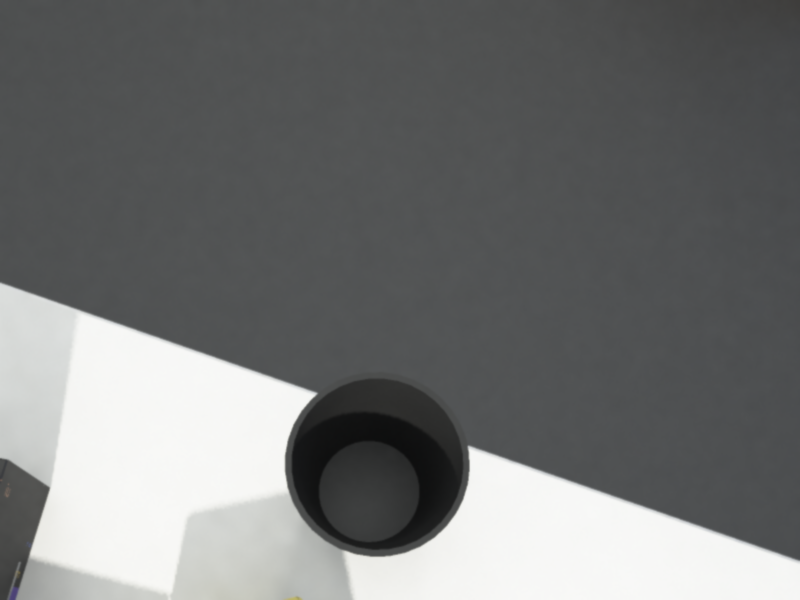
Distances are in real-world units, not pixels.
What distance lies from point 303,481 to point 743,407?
0.96m

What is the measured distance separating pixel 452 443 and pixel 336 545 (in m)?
0.07

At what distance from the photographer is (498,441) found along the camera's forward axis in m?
1.23

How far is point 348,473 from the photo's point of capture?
1.650 feet

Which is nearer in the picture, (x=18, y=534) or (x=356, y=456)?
(x=18, y=534)

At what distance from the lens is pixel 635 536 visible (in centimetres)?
50.7

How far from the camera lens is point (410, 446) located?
19.48 inches

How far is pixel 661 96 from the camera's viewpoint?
4.716 ft

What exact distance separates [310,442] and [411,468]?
71 mm

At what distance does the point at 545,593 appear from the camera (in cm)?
49.3

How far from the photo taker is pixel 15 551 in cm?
45.7

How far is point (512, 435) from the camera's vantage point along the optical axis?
4.055 feet

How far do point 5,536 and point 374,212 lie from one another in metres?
0.93

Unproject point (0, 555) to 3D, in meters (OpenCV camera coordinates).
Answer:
(-0.181, 0.116, 0.438)

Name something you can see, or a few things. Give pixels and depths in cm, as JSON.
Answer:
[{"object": "cup", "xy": [377, 464], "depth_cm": 50.6}]

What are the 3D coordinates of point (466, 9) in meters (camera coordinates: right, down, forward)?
(0.101, -0.440, 1.465)

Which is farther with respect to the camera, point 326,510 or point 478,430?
point 478,430

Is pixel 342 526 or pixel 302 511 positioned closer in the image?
pixel 302 511
